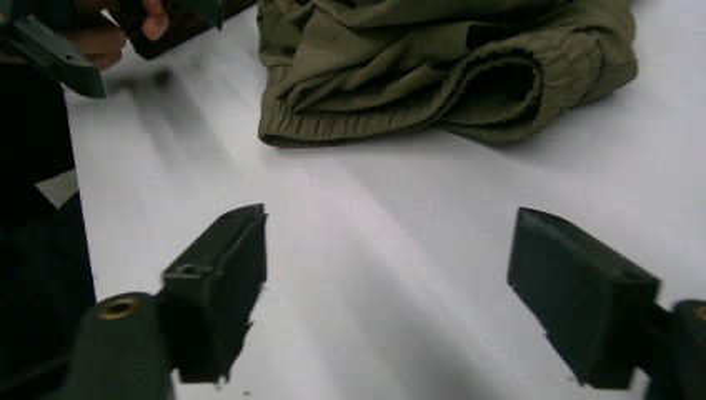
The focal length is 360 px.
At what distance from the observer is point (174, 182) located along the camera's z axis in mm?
226

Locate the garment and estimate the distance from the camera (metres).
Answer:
(442,67), 0.156 metres

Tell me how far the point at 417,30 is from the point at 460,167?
67mm

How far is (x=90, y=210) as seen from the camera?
229 mm

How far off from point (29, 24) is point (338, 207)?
17.6cm

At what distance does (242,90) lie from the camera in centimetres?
26.7

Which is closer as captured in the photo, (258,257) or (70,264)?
(258,257)

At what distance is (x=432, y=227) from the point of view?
0.163 meters

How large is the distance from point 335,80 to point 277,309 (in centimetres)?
11.0

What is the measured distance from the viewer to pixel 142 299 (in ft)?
0.212

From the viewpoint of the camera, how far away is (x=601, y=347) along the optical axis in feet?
0.222

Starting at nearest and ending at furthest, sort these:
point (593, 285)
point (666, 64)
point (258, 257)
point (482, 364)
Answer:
1. point (593, 285)
2. point (258, 257)
3. point (482, 364)
4. point (666, 64)

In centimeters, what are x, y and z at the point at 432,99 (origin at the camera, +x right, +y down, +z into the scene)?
(3.9, -4.9, 17.4)

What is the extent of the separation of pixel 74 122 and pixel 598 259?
14.71 inches

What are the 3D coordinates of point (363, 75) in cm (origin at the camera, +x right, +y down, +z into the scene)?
(0.6, -5.8, 16.7)

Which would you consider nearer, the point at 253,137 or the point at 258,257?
the point at 258,257

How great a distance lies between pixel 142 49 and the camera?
326 millimetres

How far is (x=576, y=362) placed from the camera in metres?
0.074
